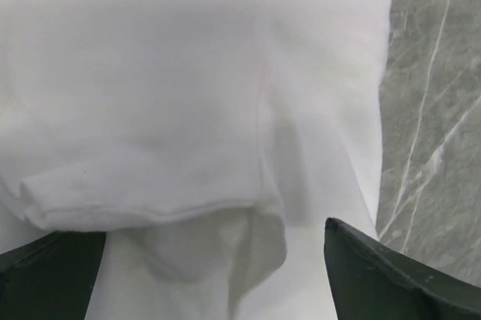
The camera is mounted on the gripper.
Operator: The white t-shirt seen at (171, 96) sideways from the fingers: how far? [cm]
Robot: left 1.7
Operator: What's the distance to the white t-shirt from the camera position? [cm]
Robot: 15.6
